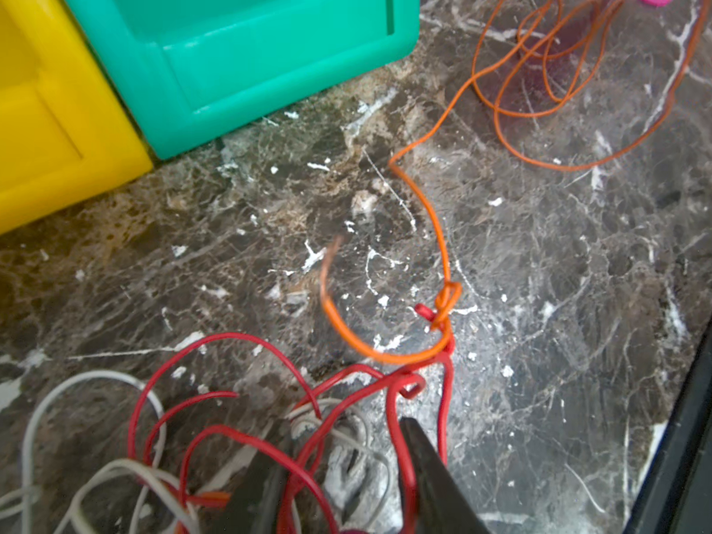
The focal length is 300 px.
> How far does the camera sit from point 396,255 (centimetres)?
14.3 cm
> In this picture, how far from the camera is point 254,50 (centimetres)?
9.8 cm
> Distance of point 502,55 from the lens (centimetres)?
19.6 cm
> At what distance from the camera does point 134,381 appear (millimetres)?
103 mm
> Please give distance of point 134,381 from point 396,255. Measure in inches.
4.5 in
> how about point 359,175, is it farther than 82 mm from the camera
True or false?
True
